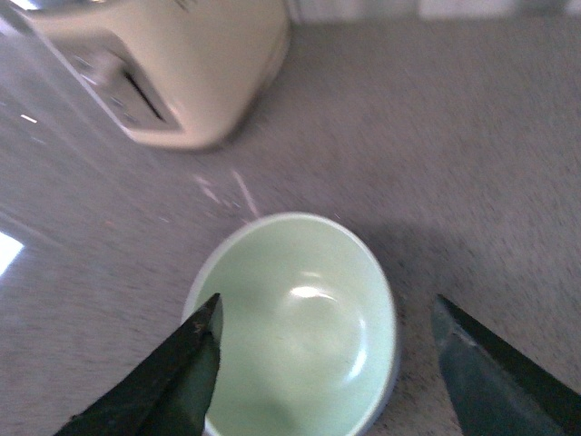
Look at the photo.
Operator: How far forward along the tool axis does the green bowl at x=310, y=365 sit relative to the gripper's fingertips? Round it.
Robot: That'd be 9 cm.
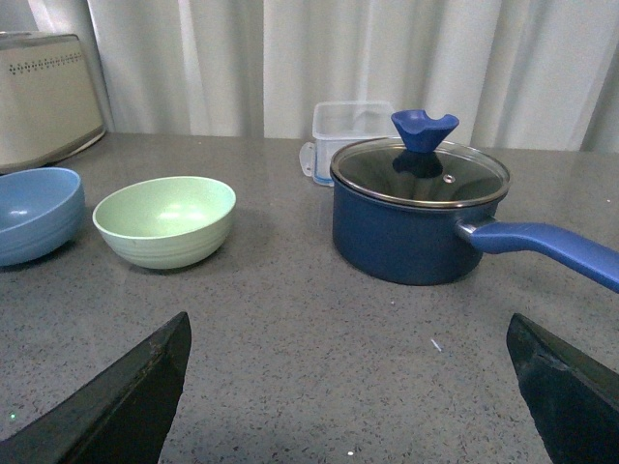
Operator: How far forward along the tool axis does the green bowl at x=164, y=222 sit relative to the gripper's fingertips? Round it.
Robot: That'd be 31 cm.
